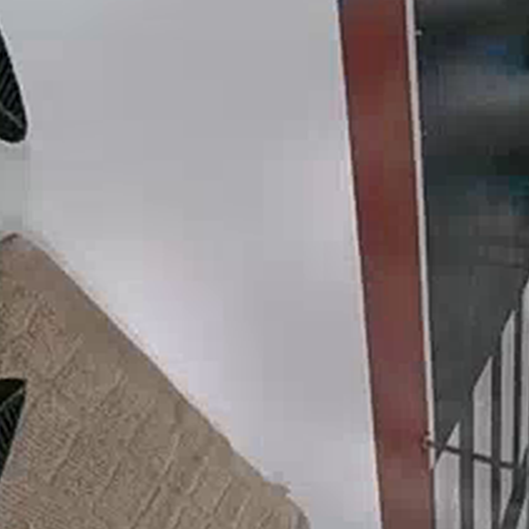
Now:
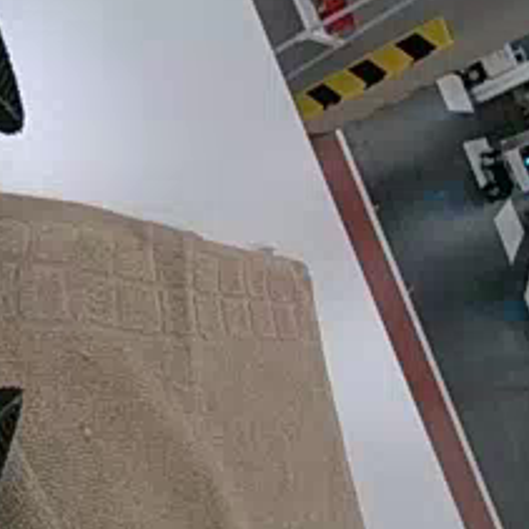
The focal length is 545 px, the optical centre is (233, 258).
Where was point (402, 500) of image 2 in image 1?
[290, 312]
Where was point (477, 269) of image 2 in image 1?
[501, 139]
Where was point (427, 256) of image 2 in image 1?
[453, 112]
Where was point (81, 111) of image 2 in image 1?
out of view
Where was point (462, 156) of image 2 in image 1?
out of view
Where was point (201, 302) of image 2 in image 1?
out of view
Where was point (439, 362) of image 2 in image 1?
[428, 217]
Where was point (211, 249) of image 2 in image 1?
out of view
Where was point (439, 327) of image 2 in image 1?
[441, 182]
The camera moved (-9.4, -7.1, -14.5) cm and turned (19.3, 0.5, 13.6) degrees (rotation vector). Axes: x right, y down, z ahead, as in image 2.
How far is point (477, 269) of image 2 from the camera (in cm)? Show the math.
Match in image 1: (501, 139)
Lens distortion: small
Corrected for the turn = (501, 139) rotated by (-19.3, -0.5, -13.6) degrees = (473, 266)
Shift in x = 473 − 477 = -4 px, too small to triangulate
Depth by eye ≈ 465.4 cm
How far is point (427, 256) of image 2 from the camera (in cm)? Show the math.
Match in image 1: (453, 112)
Lens distortion: small
Corrected for the turn = (453, 112) rotated by (-19.3, -0.5, -13.6) degrees = (420, 253)
Shift in x = 420 − 427 = -7 px, too small to triangulate
Depth by eye ≈ 362.1 cm
